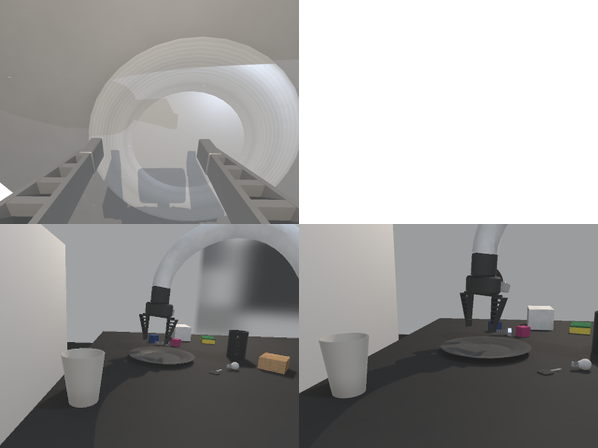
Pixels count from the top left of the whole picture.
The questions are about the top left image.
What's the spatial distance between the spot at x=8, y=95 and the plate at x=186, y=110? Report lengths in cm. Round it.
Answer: 22 cm
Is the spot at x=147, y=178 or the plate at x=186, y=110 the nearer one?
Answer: the plate at x=186, y=110
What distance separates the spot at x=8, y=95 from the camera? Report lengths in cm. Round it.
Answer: 17 cm
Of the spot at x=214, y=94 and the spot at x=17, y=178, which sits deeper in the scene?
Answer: the spot at x=17, y=178
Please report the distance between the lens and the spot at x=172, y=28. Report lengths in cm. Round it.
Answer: 13 cm
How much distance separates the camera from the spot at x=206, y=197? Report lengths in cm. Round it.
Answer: 18 cm
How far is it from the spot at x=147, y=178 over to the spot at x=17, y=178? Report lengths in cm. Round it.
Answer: 21 cm
